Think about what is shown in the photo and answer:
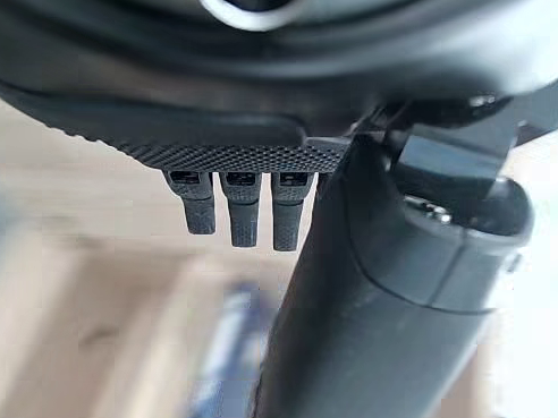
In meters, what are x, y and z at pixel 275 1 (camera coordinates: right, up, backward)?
(-0.001, 0.031, -0.053)

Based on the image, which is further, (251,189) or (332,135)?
(251,189)

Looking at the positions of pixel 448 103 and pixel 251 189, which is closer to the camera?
pixel 448 103

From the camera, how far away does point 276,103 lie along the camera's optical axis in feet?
0.203

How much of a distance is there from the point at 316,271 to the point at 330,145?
31 mm

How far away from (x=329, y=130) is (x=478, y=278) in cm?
3.9

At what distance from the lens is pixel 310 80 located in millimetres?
58

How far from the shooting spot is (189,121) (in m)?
0.065

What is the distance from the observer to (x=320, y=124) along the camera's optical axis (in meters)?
0.069

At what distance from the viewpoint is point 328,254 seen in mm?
72

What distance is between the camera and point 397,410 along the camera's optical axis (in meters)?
0.071

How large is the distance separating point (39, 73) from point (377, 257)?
65 millimetres

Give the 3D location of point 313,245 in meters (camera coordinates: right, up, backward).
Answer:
(0.008, -0.008, -0.077)

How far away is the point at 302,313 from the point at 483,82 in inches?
2.23

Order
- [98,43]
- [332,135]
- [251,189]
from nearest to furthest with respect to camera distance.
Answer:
[98,43] < [332,135] < [251,189]

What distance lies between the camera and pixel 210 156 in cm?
9.2

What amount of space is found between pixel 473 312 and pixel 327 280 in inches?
1.07

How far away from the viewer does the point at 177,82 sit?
5.8 centimetres

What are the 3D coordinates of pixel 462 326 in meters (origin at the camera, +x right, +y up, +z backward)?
(0.034, -0.022, -0.062)

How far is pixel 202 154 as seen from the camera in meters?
0.090

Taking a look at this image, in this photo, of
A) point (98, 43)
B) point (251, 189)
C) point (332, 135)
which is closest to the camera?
point (98, 43)
